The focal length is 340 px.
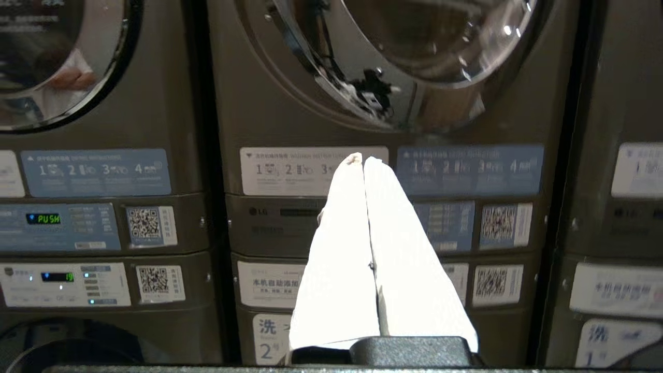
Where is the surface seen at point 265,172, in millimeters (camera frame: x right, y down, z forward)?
(-130, -32, 662)

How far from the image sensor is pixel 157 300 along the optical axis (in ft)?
2.459

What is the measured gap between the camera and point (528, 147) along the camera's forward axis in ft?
2.109

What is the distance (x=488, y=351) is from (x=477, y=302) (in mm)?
133

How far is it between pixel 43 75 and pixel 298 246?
0.575 m

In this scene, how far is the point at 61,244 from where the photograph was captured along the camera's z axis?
709 millimetres

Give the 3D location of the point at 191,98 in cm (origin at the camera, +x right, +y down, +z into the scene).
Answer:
(-27.5, -17.8, 66.5)

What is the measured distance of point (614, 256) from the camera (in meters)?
0.670

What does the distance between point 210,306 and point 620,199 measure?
0.873m

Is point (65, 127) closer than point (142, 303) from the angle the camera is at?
Yes

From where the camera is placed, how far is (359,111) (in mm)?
618

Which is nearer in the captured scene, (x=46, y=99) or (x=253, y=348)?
(x=46, y=99)

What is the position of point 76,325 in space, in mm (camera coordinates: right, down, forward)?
(-587, 312, 774)

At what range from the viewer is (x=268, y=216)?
68.5 cm

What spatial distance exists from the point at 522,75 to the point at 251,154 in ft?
1.697

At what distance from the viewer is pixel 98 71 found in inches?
24.52

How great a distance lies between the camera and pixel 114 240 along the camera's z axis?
70.9 centimetres

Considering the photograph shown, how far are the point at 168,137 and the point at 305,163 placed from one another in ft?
0.902

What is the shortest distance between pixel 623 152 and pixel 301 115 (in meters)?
0.596

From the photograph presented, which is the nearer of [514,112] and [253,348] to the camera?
[514,112]

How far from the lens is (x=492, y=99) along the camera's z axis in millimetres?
612
